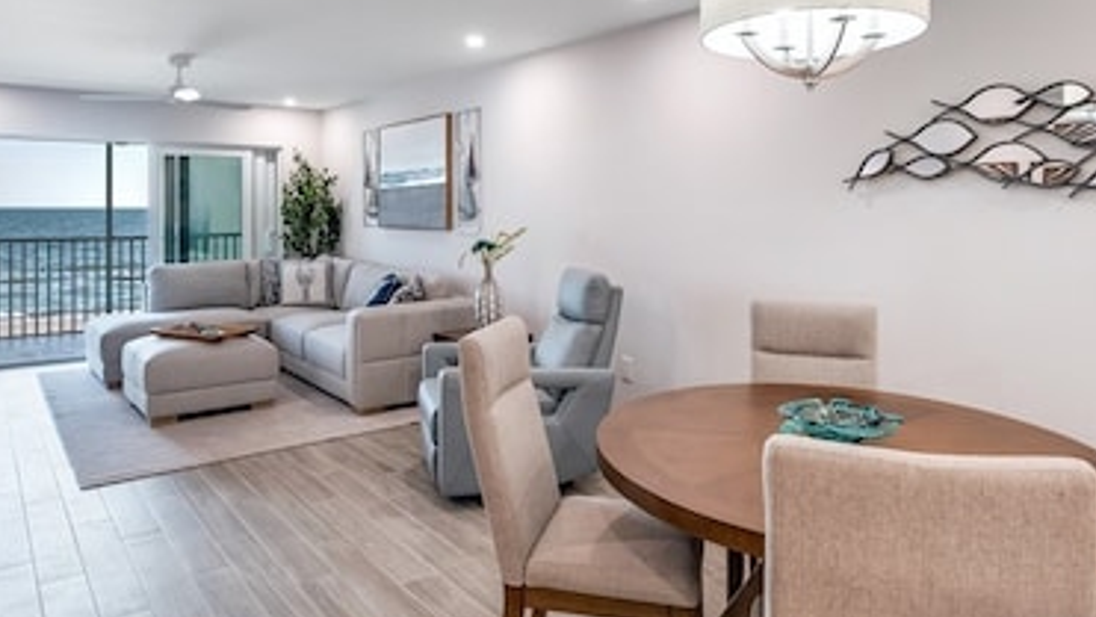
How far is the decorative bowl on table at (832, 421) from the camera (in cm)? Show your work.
Opposite edges: (778, 412), (902, 424)
Real size ≈ 33.6 cm
Size in the image = sqrt((902 - 778)^2 + (424 - 412)^2) = 125 px
Focal length ≈ 740 px
Depth = focal length * real size / size in the image = 740 * 33.6 / 125 = 198.9 cm
